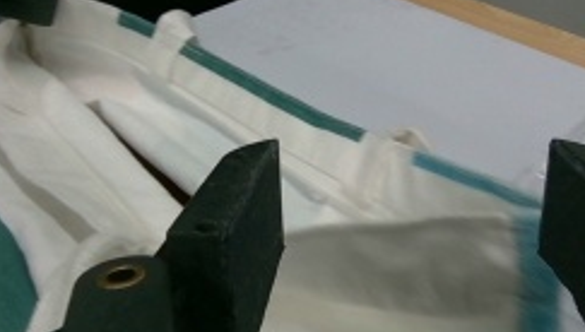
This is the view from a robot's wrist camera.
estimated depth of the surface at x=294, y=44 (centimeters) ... 50.5
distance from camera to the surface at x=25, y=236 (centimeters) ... 28.3
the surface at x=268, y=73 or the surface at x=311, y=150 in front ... surface at x=311, y=150
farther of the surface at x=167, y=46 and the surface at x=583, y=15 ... surface at x=583, y=15
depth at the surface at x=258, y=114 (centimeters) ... 30.1
